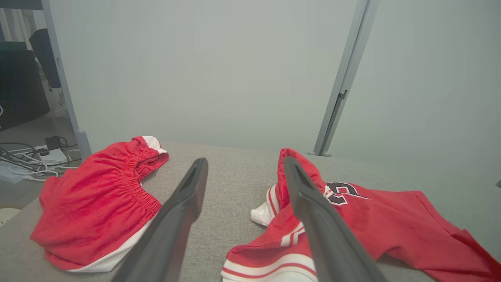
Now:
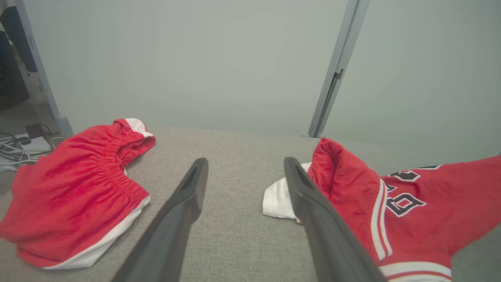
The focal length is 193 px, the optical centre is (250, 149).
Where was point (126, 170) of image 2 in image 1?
[142, 183]
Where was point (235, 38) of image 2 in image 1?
[244, 62]
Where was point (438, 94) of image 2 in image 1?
[442, 113]
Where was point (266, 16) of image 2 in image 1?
[273, 42]
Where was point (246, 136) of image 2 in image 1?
[253, 154]
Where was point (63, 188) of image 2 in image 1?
[89, 199]
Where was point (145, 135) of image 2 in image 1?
[159, 152]
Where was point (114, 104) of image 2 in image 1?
[130, 120]
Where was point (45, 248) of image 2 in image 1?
[71, 253]
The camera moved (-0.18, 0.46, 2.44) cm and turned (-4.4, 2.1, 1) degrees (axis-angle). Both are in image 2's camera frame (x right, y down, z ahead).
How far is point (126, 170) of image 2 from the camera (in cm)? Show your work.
Match in image 1: (142, 183)
Lens distortion: small
Without the rotation = (142, 183) rotated by (4.4, -2.1, -1) degrees = (134, 170)
Disparity in x = 134 - 126 = 8 px, too small to triangulate
Depth ≈ 29.3 cm
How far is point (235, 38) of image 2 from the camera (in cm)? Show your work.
Match in image 1: (244, 62)
Lens distortion: small
Without the rotation = (244, 62) rotated by (4.4, -2.1, -1) degrees = (235, 43)
Disparity in y = 43 - 38 = 5 px, too small to triangulate
Depth ≈ 60.0 cm
